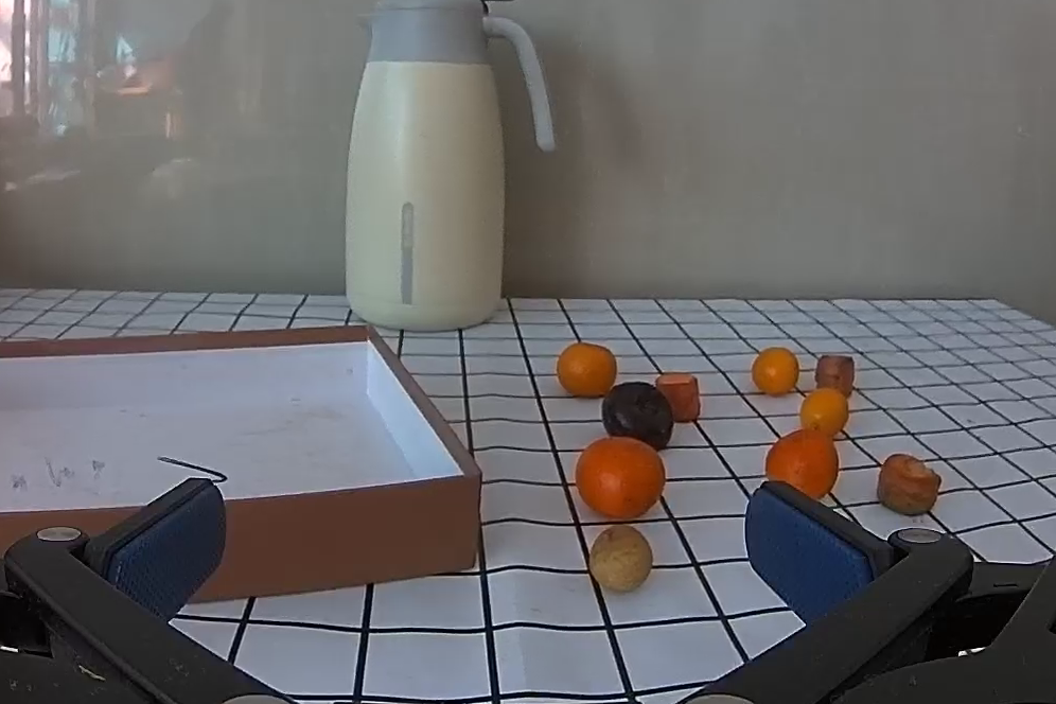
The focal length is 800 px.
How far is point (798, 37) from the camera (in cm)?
73.6
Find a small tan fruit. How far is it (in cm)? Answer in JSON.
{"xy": [619, 558], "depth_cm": 30.5}
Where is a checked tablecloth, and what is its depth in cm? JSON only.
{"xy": [1020, 391], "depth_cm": 51.6}
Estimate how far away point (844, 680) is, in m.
0.063
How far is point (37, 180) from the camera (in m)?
0.733
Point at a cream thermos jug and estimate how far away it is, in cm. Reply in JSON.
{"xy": [423, 169], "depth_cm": 61.2}
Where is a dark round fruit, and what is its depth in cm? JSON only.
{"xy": [638, 415], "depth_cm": 43.8}
